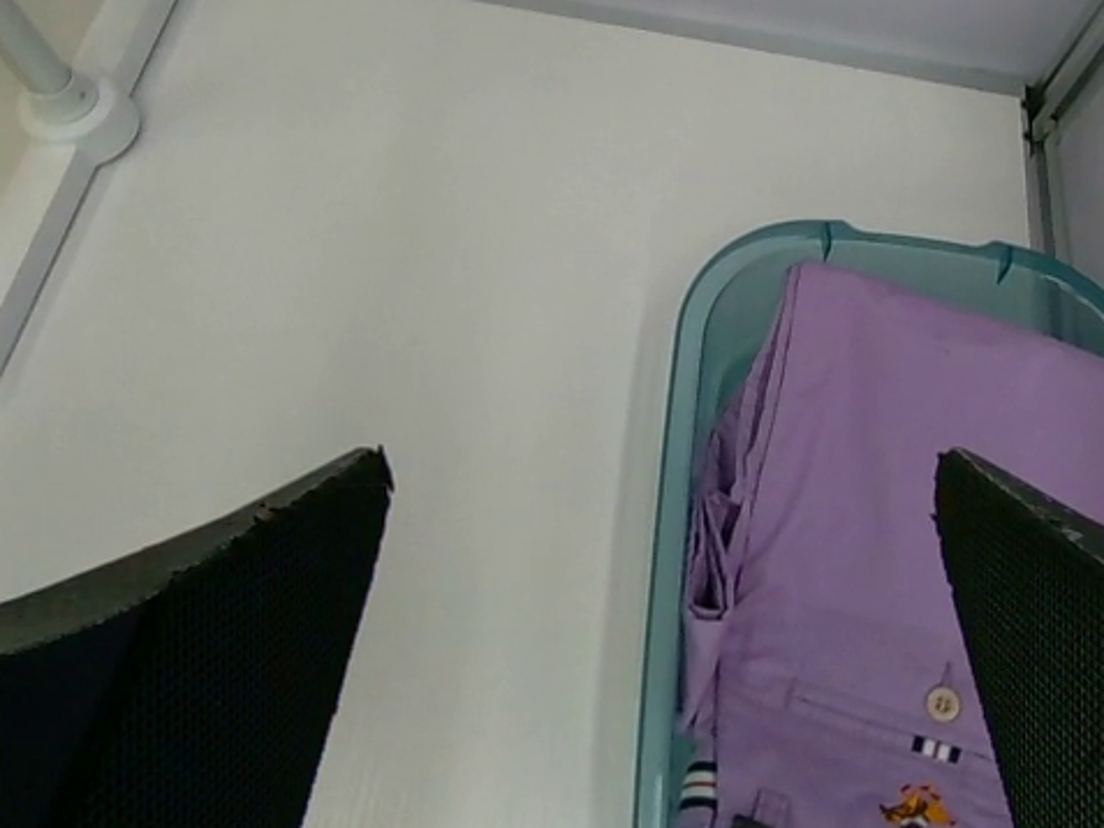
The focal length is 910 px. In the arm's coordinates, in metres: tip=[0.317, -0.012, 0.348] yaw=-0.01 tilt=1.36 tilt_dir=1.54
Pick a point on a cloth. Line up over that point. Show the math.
Cloth: pixel (829, 713)
Spot straight below the gripper: (583, 700)
Gap right in the image ≈ 0.110 m
Gap up in the image ≈ -0.009 m
Image right, in the arm's axes = (cos(yaw), sin(yaw)) = (cos(-0.01), sin(-0.01)) = (1.000, -0.010)
Image up, in the arm's axes = (-sin(yaw), cos(yaw)) = (0.010, 1.000)
Move = gap right × image right + gap up × image up = 0.110 × (1.000, -0.010) + (-0.009) × (0.010, 1.000) = (0.110, -0.010) m
Target = tip + move = (0.317, -0.012) + (0.110, -0.010) = (0.427, -0.022) m
Distance to move = √(0.110² + (-0.010)²) = 0.110 m
Lined up already (within 0.02 m)? 0.110 ≥ 0.02, so no
